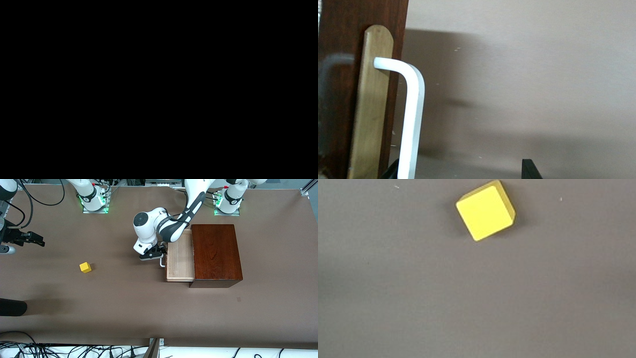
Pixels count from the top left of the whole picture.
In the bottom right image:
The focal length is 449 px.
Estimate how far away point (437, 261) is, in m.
0.564
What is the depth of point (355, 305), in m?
0.578
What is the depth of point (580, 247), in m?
0.559
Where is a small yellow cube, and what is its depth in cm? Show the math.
Location: (486, 211)
Edges: (475, 189), (497, 232)
Apparent size = sqrt((497 - 475)^2 + (232 - 189)^2) = 48 px
True size: about 5.4 cm
Distance from the camera = focal length * true size / apparent size = 449 * 5.4 / 48 = 50.5 cm
